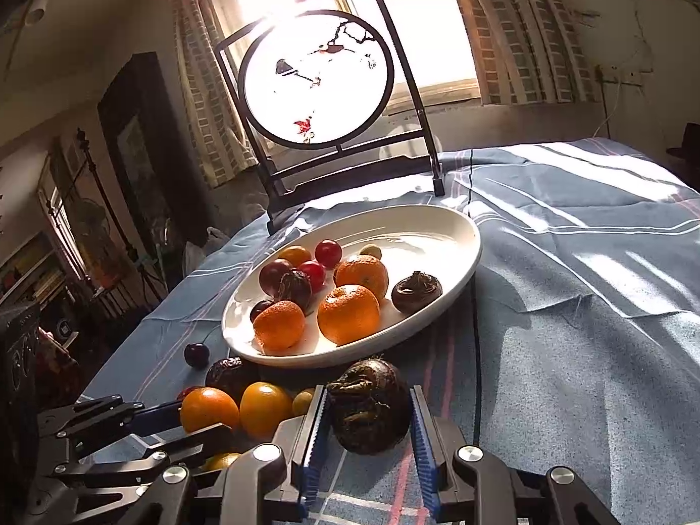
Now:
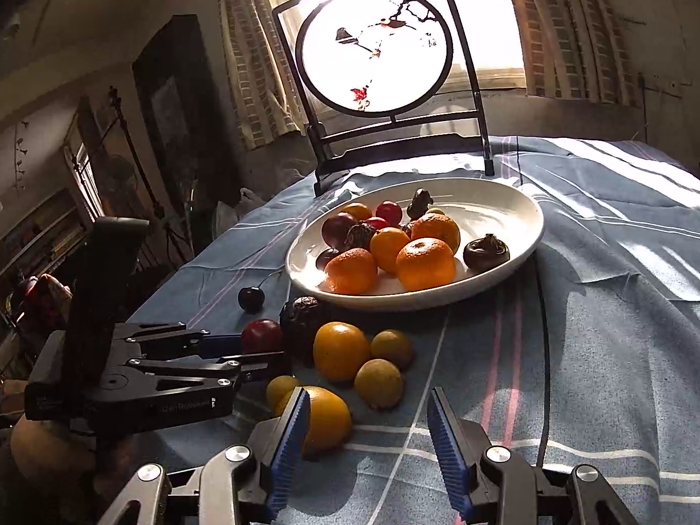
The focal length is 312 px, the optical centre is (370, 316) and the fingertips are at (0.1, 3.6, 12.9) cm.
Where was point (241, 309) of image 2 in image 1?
[188, 366]
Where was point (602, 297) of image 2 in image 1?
[550, 326]
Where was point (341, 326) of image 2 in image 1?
[265, 387]
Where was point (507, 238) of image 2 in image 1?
[441, 271]
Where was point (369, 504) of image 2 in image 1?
out of view
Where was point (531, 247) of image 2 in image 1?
[463, 279]
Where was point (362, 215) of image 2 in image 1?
[300, 258]
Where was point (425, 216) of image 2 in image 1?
[349, 259]
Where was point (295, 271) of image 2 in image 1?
[230, 327]
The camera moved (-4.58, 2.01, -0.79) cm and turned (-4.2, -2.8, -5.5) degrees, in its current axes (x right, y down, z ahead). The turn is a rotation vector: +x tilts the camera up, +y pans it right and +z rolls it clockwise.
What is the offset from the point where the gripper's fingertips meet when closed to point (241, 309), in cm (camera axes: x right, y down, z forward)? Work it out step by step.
Same point in image 1: (188, 366)
Lens distortion: too large to triangulate
Depth by eye ≈ 31.6 cm
Right of the camera ≈ -13.9 cm
Down from the camera ≈ -0.8 cm
From the fingertips = (right, down, depth) − fingertips = (-13.9, -0.8, 31.6) − (0.1, 3.6, 12.9) = (-14.0, -4.4, 18.7) cm
Between the fingers? no
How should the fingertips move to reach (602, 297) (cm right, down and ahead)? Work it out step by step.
Same point in image 1: (550, 326)
Lens distortion: too large to triangulate
Depth by eye ≈ 18.6 cm
Right of the camera ≈ 17.5 cm
Down from the camera ≈ -1.5 cm
From the fingertips = (right, down, depth) − fingertips = (17.5, -1.5, 18.6) − (0.1, 3.6, 12.9) = (17.4, -5.1, 5.7) cm
Between the fingers? no
